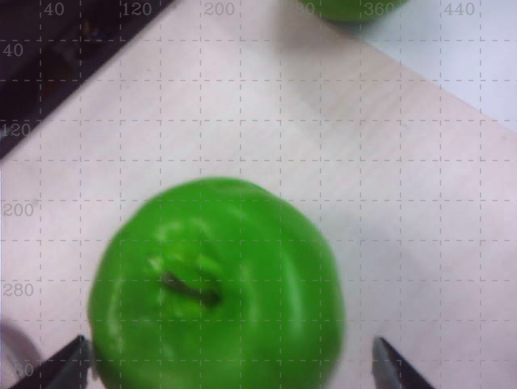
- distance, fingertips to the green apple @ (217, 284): 15 mm
